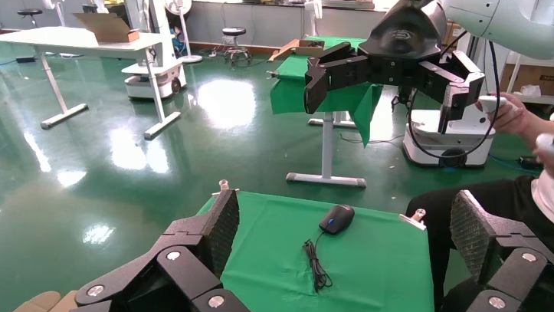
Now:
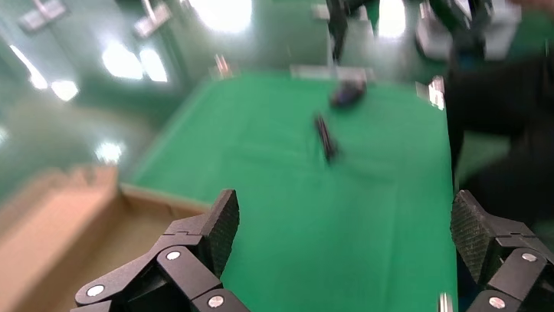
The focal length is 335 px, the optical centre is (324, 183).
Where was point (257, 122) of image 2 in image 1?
[252, 241]
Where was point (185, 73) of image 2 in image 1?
[187, 168]
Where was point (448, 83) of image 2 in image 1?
[428, 207]
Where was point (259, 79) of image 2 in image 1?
[257, 198]
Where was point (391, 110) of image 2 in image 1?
[375, 233]
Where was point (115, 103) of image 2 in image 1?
[114, 195]
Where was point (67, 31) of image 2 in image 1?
[82, 125]
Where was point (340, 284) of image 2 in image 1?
out of view
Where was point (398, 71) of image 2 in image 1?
[385, 176]
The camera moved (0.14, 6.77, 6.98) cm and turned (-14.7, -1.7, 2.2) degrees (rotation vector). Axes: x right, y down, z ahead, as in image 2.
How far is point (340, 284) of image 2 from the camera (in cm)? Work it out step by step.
Match in image 1: out of view, so can't triangulate
Depth by eye: about 47.2 cm
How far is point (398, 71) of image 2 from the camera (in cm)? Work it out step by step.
Match in image 1: (385, 176)
Lens distortion: small
With the camera's turn undone = (385, 176) rotated by (14.7, 1.7, -2.2) degrees = (396, 85)
Shift in y = 85 - 71 = 14 px
Pixels from centre = 85 - 183 = -98 px
Depth = (focal length * move down - pixels from centre * move ahead) / shift = (335 * 6.77 - (-98) * 6.98) / 14 = (2267.95 - (-684.04)) / 14 = 2951.99 / 14 = 210.9 cm
